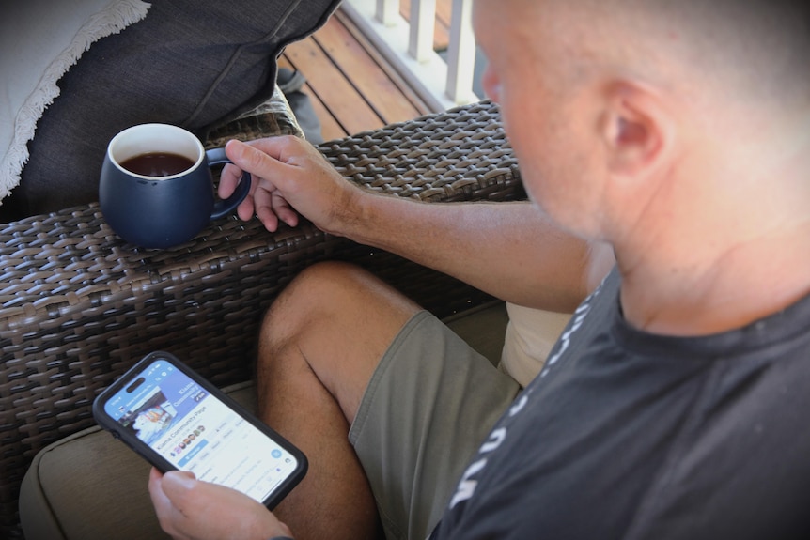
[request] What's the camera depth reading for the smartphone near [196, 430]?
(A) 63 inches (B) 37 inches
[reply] (B) 37 inches
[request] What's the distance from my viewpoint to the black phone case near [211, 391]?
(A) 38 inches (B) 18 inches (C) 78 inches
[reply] (A) 38 inches
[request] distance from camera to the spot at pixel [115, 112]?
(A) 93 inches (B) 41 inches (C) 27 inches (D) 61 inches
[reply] (B) 41 inches
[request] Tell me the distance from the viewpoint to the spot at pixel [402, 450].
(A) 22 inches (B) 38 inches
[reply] (B) 38 inches
